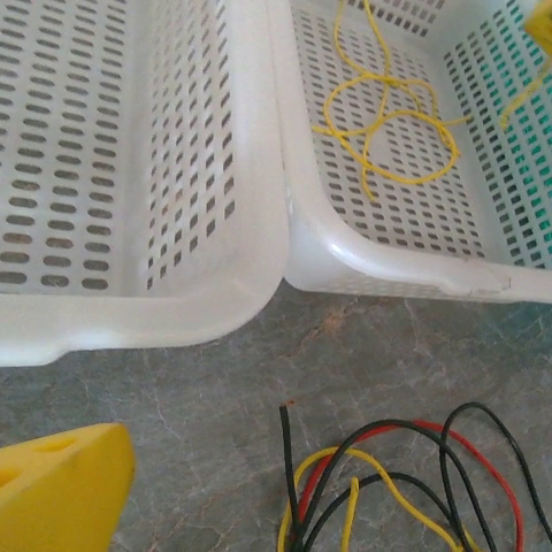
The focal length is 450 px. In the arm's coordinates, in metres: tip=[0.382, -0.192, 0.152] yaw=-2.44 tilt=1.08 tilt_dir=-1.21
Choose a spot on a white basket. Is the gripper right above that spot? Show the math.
White basket: at (136, 175)
Spot straight below the gripper: (186, 494)
Error right in the image ≈ -0.055 m
Error up in the image ≈ 0.149 m
Image right, in the arm's axes = (cos(yaw), sin(yaw)) = (cos(-2.44), sin(-2.44)) = (-0.764, -0.645)
Image up, in the arm's axes = (-sin(yaw), cos(yaw)) = (0.645, -0.764)
Move = error right · image right + error up · image up = -0.055 · (-0.764, -0.645) + 0.149 · (0.645, -0.764) = (0.138, -0.078) m
New position = tip + move = (0.382, -0.192) + (0.138, -0.078) = (0.520, -0.270) m
Distance to move = √(0.138² + (-0.078)²) = 0.159 m
Lined up (within 0.02 m)? 0.159 ≥ 0.02, so no
